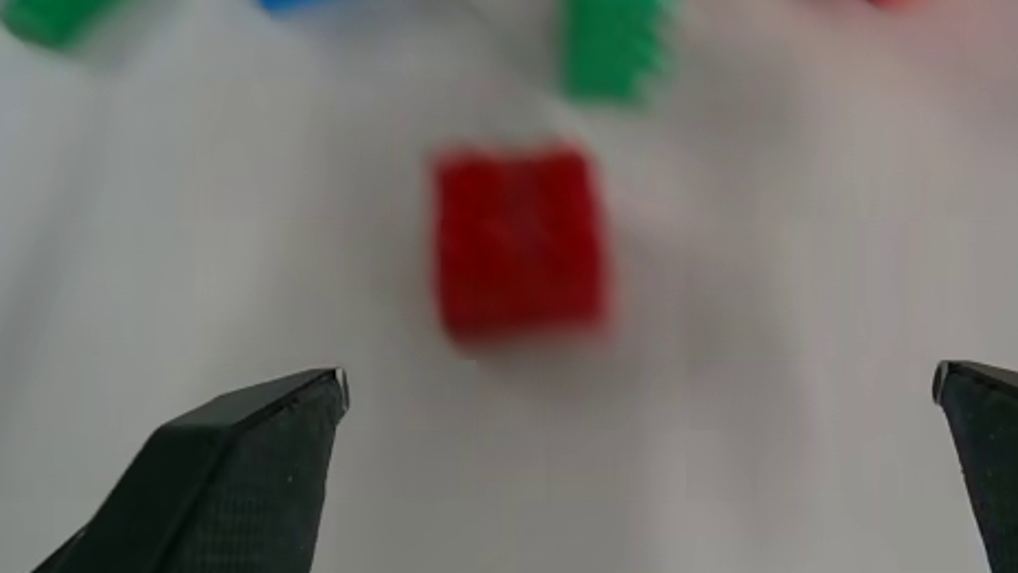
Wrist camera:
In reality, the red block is 3 cm wide.
